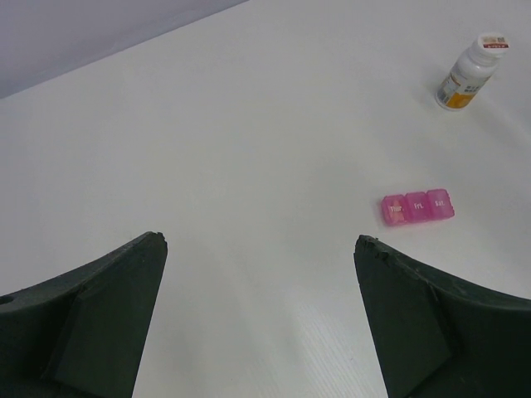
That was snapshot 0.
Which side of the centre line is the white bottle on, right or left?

right

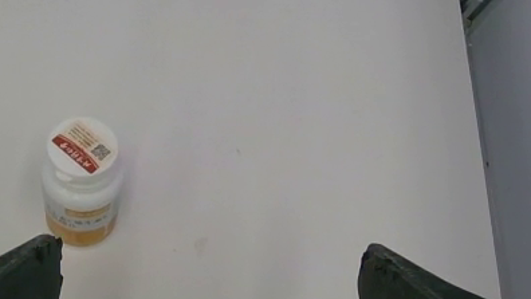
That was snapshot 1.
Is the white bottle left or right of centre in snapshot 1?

left

